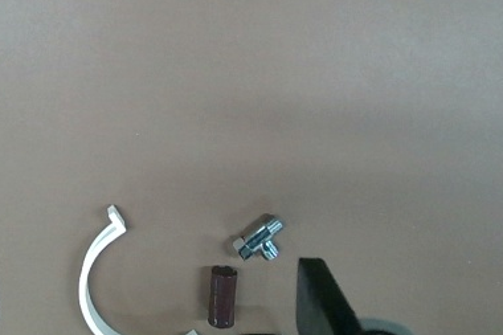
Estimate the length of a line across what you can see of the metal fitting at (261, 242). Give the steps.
Physical span: about 5.9 cm
Edge pixels: (242, 259), (283, 225)
Span in the image = sqrt((283 - 242)^2 + (259 - 225)^2) = 53 px
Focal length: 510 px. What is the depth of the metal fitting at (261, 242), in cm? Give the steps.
Depth = focal length * physical span / span in the image = 510 * 5.9 / 53 = 56.8 cm
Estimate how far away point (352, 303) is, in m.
0.601
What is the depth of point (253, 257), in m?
0.586
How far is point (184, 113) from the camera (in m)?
0.565
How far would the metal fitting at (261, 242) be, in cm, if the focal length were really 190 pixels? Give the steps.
Depth = focal length * physical span / span in the image = 190 * 5.9 / 53 = 21.2 cm
